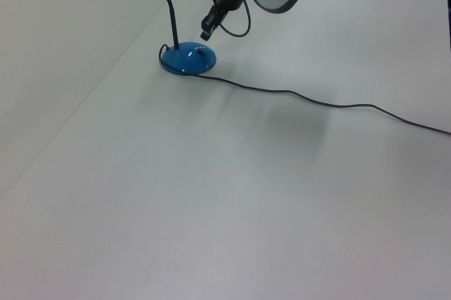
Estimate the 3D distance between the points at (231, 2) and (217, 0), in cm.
3.3
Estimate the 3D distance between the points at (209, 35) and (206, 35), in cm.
0.8
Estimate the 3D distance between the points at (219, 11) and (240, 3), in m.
0.05
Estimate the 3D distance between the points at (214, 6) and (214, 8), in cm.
0.4
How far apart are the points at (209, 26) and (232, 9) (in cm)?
6.4
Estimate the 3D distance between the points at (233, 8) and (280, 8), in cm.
18.5
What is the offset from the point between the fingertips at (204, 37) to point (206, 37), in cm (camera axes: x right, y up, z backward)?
0.5, -0.2, 1.8
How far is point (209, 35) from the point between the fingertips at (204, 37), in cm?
2.4
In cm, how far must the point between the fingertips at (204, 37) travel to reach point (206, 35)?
2.7
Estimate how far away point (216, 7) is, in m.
1.16
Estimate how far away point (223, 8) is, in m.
1.16
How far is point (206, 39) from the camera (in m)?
1.27
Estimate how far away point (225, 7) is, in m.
1.16
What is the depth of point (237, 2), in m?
1.15
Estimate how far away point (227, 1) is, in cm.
114.3
